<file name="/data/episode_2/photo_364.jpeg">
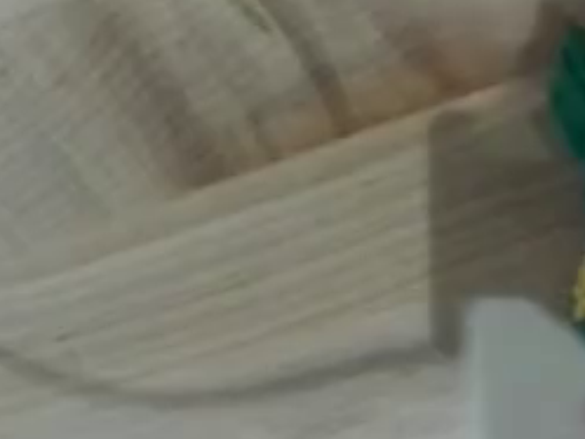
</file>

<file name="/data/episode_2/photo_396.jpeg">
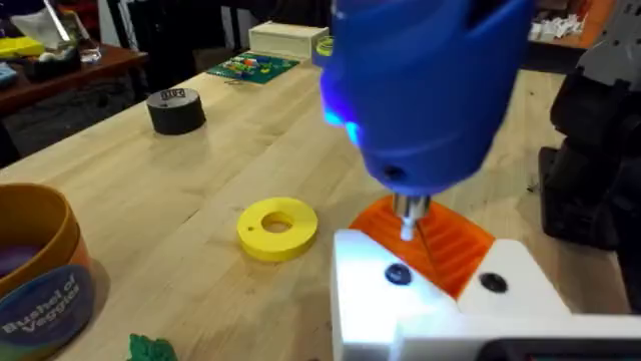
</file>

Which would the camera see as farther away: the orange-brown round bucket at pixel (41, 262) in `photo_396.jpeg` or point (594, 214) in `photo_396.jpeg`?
Point (594, 214) in `photo_396.jpeg`
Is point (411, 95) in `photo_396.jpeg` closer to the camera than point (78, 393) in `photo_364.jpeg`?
Yes
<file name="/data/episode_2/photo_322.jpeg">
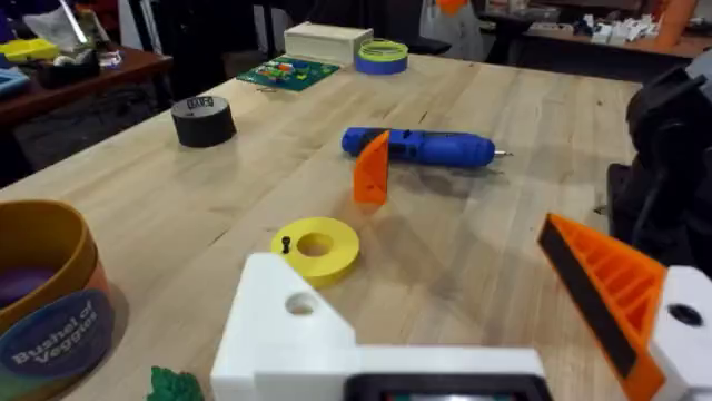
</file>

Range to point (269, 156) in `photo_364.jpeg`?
193mm
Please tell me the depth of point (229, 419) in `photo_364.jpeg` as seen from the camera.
227mm
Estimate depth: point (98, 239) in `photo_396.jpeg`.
411mm
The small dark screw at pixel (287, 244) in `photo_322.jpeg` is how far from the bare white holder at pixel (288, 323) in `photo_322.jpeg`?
277mm
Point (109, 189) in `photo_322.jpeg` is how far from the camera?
522mm
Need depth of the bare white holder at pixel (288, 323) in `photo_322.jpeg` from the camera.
123mm
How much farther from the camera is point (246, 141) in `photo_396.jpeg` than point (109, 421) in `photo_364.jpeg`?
355mm
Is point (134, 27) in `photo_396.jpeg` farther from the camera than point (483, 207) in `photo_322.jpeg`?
Yes
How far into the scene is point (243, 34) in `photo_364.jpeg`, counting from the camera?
182mm
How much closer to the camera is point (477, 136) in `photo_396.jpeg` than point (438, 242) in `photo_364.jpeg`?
109mm
